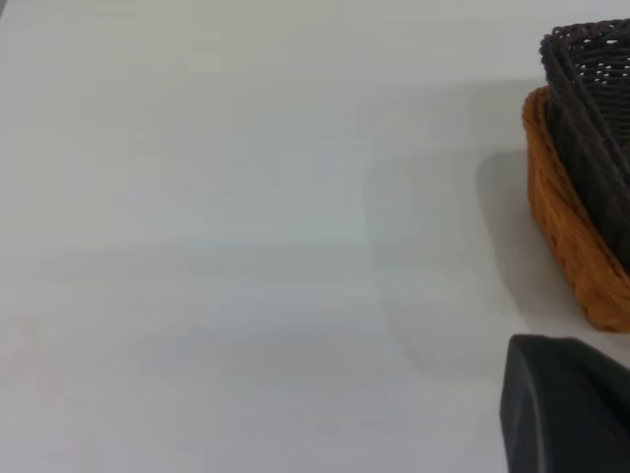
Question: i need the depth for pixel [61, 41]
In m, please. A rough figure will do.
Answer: approx. 0.56 m

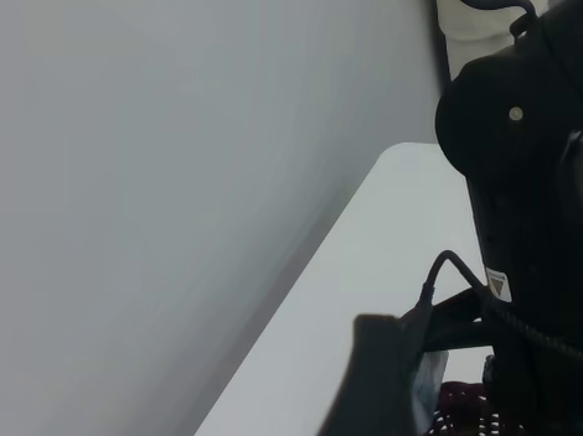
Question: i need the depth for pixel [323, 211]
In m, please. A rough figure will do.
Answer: approx. 1.19 m

